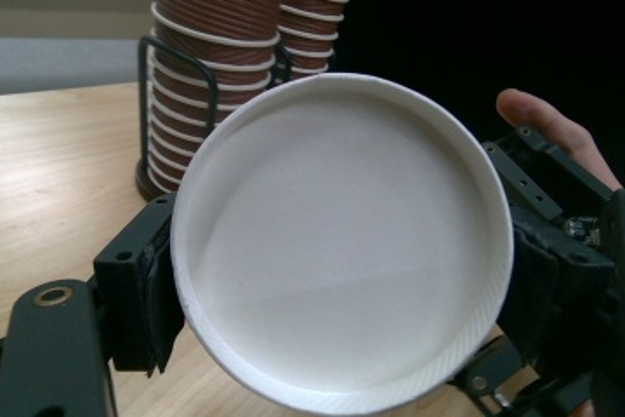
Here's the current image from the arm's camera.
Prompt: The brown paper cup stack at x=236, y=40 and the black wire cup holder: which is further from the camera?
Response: The black wire cup holder.

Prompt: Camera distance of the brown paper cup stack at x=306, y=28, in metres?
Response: 0.316m.

